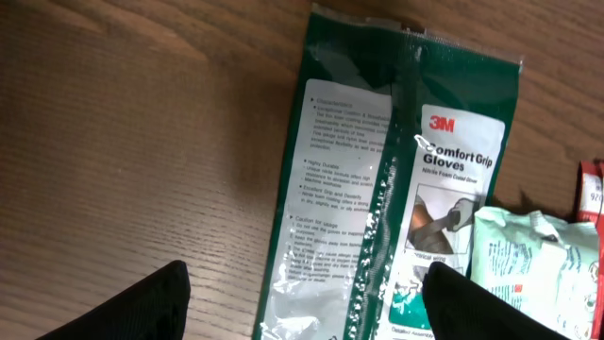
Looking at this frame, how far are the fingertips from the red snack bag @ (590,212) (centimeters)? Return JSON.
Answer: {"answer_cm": 22.0}
